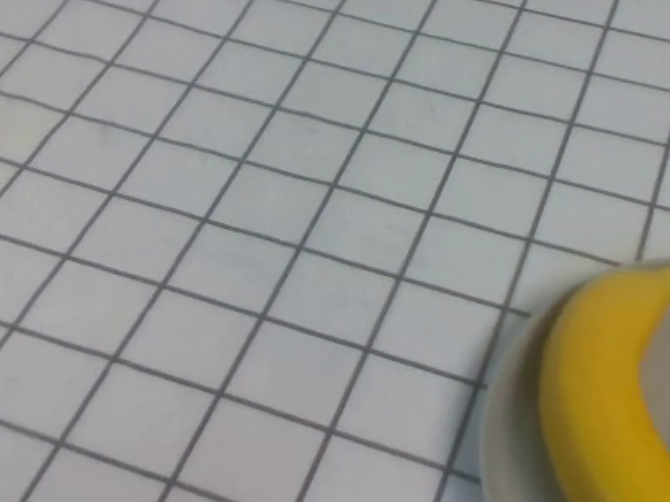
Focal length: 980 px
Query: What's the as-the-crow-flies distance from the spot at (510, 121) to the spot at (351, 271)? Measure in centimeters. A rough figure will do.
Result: It's about 12 cm.
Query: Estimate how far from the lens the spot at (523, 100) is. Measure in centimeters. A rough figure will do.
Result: The camera is 49 cm from the spot at (523, 100).
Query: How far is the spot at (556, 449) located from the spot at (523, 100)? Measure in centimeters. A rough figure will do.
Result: 21 cm
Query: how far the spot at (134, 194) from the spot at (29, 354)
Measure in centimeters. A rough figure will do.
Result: Just about 9 cm.
